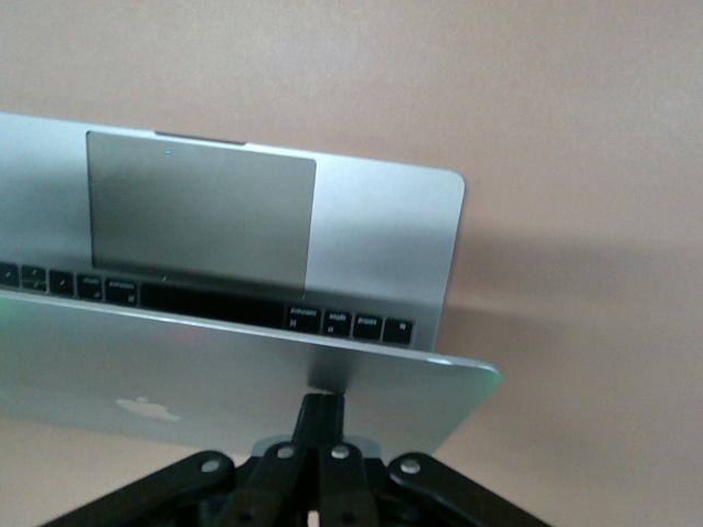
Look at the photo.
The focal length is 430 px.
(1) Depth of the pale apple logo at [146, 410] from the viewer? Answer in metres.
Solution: 0.209m.
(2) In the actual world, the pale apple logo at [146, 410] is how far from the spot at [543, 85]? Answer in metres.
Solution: 0.267m.
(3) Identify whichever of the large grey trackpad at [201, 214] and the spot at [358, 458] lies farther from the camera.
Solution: The large grey trackpad at [201, 214].
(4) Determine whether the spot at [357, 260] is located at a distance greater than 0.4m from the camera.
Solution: No.
